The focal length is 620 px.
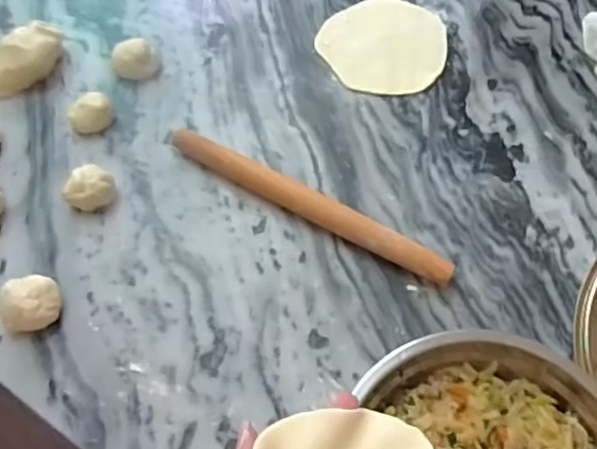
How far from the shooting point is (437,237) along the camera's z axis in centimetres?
54.5

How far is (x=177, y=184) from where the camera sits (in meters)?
0.587

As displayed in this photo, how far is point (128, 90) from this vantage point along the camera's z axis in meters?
0.637

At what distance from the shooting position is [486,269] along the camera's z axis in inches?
20.92

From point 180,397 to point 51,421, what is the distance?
10.3cm

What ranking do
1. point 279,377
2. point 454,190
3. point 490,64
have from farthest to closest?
point 490,64 > point 454,190 > point 279,377

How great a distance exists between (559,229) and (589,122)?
0.404 ft

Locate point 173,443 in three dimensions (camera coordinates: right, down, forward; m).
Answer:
(-0.098, 0.171, 0.488)

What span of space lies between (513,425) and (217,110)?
39.2 centimetres

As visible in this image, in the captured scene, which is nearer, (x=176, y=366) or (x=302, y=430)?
(x=302, y=430)

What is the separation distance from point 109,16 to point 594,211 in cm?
54.4

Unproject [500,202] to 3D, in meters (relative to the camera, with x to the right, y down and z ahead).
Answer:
(0.183, -0.020, 0.557)

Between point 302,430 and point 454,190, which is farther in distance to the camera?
point 454,190

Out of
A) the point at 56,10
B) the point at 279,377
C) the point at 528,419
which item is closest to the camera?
the point at 528,419

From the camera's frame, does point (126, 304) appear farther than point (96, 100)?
No

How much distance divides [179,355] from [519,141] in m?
0.369

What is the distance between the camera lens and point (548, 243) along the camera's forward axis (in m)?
0.541

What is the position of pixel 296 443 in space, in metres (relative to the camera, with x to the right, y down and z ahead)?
(-0.001, 0.124, 0.352)

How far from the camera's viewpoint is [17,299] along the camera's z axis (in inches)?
20.17

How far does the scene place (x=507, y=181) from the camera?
0.567 m

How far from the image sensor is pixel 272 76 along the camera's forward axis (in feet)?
2.063

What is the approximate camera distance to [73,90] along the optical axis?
64.6cm

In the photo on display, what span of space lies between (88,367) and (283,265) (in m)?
0.182
